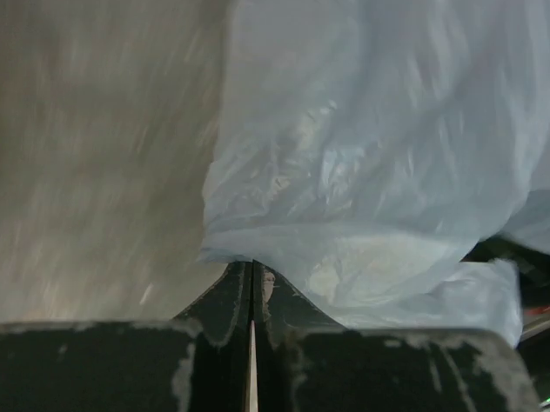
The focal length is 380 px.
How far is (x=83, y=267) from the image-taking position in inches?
11.56

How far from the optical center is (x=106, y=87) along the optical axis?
31.7cm

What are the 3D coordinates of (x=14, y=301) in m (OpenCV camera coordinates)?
(-0.197, 0.072, 0.273)

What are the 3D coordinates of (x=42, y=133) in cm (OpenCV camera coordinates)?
(-18.8, -5.9, 29.4)

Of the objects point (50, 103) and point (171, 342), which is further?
point (50, 103)

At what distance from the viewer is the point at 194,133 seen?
1.123 feet

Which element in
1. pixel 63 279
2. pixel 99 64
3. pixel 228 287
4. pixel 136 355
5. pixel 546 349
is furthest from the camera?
pixel 546 349

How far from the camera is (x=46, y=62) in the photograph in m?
0.301

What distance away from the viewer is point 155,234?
318 millimetres

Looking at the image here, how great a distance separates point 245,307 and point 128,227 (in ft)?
0.825

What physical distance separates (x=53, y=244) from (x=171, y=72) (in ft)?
0.594

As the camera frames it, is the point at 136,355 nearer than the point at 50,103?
Yes

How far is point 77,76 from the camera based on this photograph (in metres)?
0.309

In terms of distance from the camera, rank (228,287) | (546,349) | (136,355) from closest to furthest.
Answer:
(136,355) → (228,287) → (546,349)

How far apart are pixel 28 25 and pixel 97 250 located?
0.195 meters

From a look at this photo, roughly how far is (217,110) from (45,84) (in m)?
0.145

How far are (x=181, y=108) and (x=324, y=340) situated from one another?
33.6 cm

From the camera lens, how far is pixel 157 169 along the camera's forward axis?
32.6 cm

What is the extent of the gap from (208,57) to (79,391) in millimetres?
367

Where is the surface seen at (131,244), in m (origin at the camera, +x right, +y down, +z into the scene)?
(-0.120, 0.033, 0.310)

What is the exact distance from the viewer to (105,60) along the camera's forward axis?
32.0 centimetres

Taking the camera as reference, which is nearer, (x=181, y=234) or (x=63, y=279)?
(x=63, y=279)

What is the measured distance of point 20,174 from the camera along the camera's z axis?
284mm
